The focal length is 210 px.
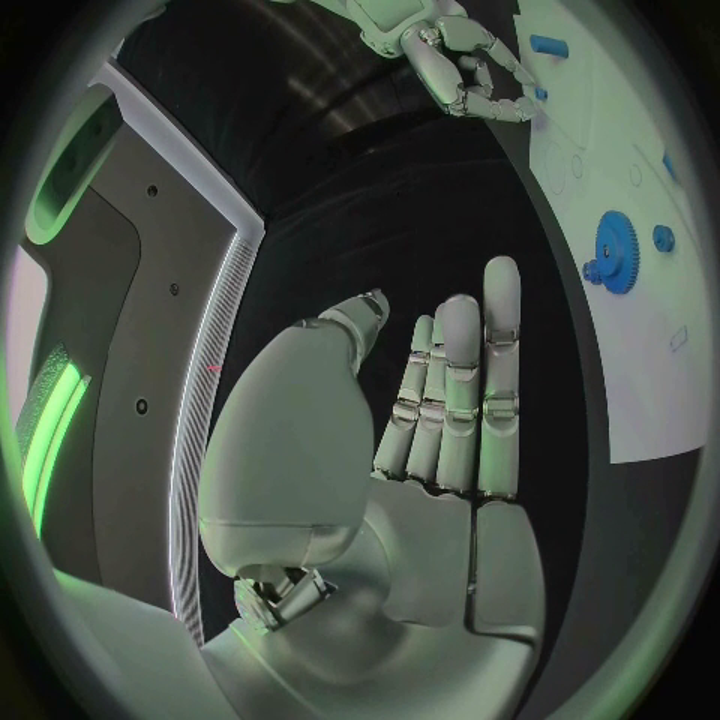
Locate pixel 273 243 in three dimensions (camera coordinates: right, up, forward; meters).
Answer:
(-0.645, 0.685, 1.310)

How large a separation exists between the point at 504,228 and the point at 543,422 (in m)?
0.563

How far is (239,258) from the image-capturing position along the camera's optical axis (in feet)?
4.556

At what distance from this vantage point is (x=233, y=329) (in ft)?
4.321

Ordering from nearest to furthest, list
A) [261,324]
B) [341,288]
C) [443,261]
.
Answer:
[443,261]
[341,288]
[261,324]

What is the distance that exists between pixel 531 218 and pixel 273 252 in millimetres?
1476

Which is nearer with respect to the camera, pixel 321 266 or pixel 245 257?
pixel 321 266

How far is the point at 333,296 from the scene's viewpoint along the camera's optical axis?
897 millimetres

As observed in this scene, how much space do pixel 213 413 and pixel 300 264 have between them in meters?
1.041

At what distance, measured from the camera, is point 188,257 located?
110.3cm

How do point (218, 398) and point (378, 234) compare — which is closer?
point (378, 234)

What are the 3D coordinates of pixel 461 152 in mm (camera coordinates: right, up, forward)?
(499, 849, 753)

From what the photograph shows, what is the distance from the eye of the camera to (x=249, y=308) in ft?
4.123

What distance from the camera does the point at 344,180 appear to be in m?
1.095

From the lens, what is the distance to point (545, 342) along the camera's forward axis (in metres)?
0.465

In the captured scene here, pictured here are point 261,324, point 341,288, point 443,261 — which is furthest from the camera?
point 261,324

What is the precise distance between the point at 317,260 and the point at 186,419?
4.145ft

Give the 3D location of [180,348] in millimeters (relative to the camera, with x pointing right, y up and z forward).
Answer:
(-1296, 72, 1112)

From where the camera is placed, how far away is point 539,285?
0.505m

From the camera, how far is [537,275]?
1.678ft

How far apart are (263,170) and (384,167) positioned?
92.3cm

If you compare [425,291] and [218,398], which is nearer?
[425,291]

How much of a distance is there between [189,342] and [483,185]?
6.271 ft
